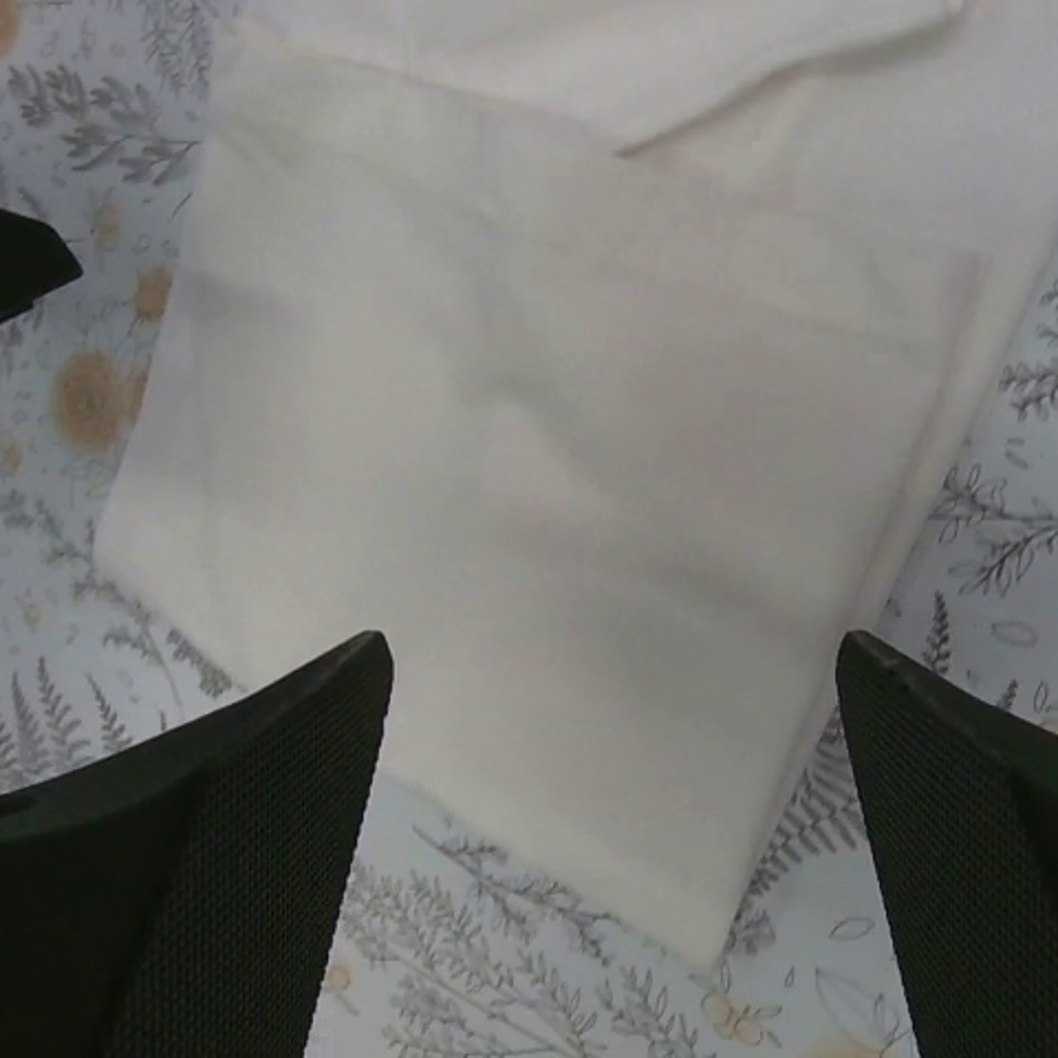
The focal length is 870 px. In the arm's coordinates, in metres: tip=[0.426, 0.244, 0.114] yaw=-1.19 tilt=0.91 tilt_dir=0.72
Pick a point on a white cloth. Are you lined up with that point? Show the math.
White cloth: pixel (534, 406)
Where the gripper would land if it went straight down: (754, 599)
Error right in the picture ≈ -0.068 m
Error up in the picture ≈ 0.055 m
Picture right, in the arm's axes = (cos(yaw), sin(yaw)) = (cos(-1.19), sin(-1.19)) = (0.372, -0.928)
Picture up, in the arm's axes = (-sin(yaw), cos(yaw)) = (0.928, 0.372)
Move = error right * picture right + error up * picture up = -0.068 * (0.372, -0.928) + 0.055 * (0.928, 0.372) = (0.026, 0.084) m
New position = tip + move = (0.426, 0.244) + (0.026, 0.084) = (0.452, 0.328) m
Distance to move = sqrt(0.026^2 + 0.084^2) = 0.088 m
Lined up (within 0.02 m)? 0.088 >= 0.02, so no
